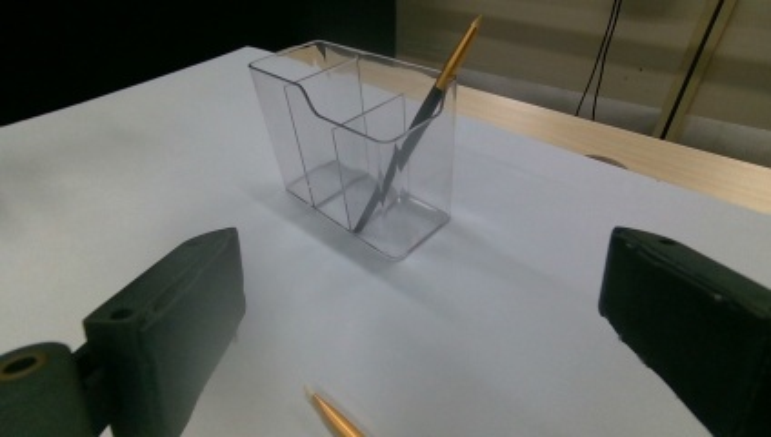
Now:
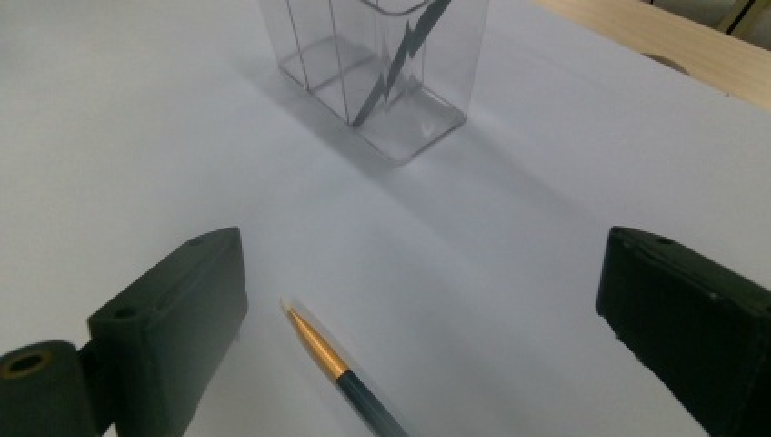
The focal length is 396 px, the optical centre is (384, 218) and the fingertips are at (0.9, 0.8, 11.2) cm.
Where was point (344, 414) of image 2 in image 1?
out of view
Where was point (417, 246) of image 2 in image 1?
[421, 327]
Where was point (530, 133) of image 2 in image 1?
[505, 225]
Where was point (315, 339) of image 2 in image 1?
[342, 423]
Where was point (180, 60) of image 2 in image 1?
[200, 191]
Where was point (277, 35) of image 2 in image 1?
[285, 164]
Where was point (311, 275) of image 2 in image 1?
[330, 363]
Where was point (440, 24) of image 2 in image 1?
[420, 144]
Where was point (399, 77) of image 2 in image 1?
[390, 188]
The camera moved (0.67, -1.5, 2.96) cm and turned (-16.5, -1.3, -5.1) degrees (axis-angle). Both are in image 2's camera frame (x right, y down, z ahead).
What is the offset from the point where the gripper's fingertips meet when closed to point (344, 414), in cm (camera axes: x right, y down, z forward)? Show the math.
Same point in image 1: out of view, so can't triangulate
Estimated depth ≈ 15.3 cm
Right of the camera = (x - centre x) · depth / focal length = (344 - 384) · 15.3 / 396 = -1.5 cm
Down from the camera = (y - centre y) · depth / focal length = (414 - 218) · 15.3 / 396 = 7.6 cm
From the fingertips = (right, down, depth) - fingertips = (-1.5, 7.6, 15.3) - (0.9, 0.8, 11.2) = (-2.4, 6.8, 4.1) cm
Between the fingers? no
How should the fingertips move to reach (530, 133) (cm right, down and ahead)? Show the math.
Same point in image 1: (505, 225)
Lens distortion: small
Corrected for the turn = (505, 225) rotated by (16.5, 1.3, 5.1) degrees = (523, 120)
Parallax in y = 120 - 133 = -13 px
Pixels from centre = 120 - 218 = -98 px
Depth = (focal length · move down - pixels from centre · move ahead) / parallax = (396 · (-1.5) - (-98) · 2.96) / (-13) = (-594 - (-290.08)) / (-13) = -303.92 / (-13) = 23.4 cm
Right of the camera = (x - centre x) · depth / focal length = (530 - 384) · 23.4 / 396 = 8.6 cm
Down from the camera = (y - centre y) · depth / focal length = (133 - 218) · 23.4 / 396 = -5.0 cm
From the fingertips = (right, down, depth) - fingertips = (8.6, -5.0, 23.4) - (0.9, 0.8, 11.2) = (7.7, -5.8, 12.2) cm
Between the fingers? no
